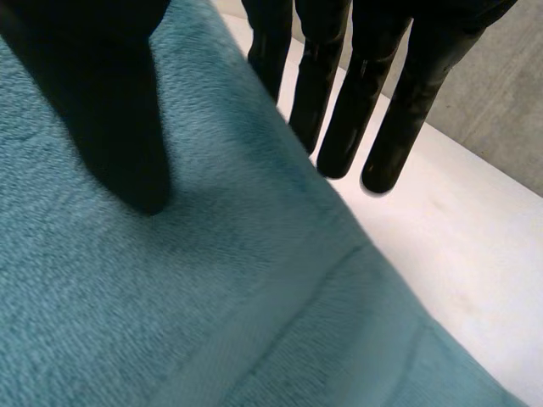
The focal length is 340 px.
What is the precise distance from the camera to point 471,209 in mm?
373

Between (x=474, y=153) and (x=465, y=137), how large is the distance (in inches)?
1.10

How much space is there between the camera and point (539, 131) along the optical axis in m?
0.437

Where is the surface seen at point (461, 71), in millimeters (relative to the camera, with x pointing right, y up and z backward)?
(295, 198, -507)

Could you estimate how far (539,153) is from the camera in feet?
1.441

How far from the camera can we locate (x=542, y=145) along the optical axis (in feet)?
1.431

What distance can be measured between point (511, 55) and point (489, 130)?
10.1cm

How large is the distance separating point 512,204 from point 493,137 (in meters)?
0.129

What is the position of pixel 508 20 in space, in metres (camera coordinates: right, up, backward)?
(0.328, 0.246, -0.453)

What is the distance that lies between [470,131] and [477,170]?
8.6cm

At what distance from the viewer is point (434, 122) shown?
0.545m

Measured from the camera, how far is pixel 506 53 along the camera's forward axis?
459 mm

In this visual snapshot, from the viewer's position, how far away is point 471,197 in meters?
0.390

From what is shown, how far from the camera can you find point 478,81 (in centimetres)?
48.9

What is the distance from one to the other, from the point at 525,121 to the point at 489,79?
8.0 centimetres

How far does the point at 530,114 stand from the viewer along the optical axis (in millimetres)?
443

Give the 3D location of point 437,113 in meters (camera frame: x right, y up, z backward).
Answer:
(0.275, 0.143, -0.542)

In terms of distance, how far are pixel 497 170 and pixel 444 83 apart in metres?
0.162
